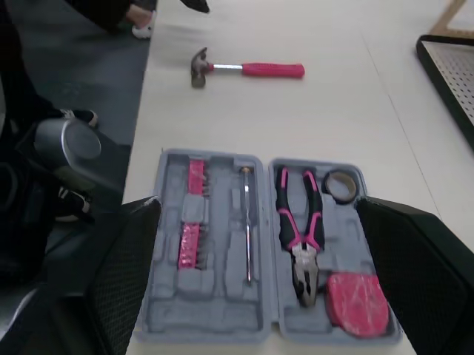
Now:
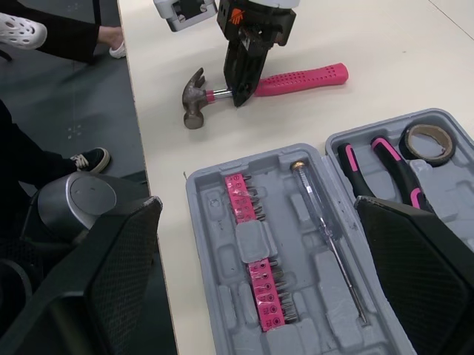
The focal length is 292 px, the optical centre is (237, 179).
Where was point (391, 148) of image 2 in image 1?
[314, 181]
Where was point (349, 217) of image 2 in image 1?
[265, 215]
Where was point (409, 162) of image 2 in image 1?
[321, 194]
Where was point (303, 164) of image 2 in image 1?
[249, 170]
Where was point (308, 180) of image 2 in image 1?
[248, 183]
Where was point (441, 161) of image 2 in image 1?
[343, 201]
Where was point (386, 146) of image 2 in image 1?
[311, 178]
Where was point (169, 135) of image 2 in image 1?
[161, 117]
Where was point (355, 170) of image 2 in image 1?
[283, 187]
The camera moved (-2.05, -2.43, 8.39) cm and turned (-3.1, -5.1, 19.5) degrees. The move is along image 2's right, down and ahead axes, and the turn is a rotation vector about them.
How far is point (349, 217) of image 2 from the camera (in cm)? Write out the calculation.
In image 1: (265, 215)
Lens distortion: small
With the camera's turn undone = (265, 215) rotated by (3.1, 5.1, -19.5) degrees = (299, 184)
Disparity in x = 299 − 349 = -50 px
Pixels from centre = 299 − 237 = 62 px
Depth = (focal length × move right − pixels from centre × move ahead) ÷ disparity = (292 × (-2.05) − 62 × 8.39) ÷ (-50) = (-598.6 − 520.18) ÷ (-50) = -1118.78 ÷ (-50) = 22.4 cm
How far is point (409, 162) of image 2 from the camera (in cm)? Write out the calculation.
In image 1: (321, 194)
Lens distortion: small
With the camera's turn undone = (321, 194) rotated by (3.1, 5.1, -19.5) degrees = (347, 144)
Disparity in x = 347 − 409 = -62 px
Pixels from centre = 347 − 237 = 110 px
Depth = (focal length × move right − pixels from centre × move ahead) ÷ disparity = (292 × (-2.05) − 110 × 8.39) ÷ (-62) = (-598.6 − 922.9) ÷ (-62) = -1521.5 ÷ (-62) = 24.5 cm
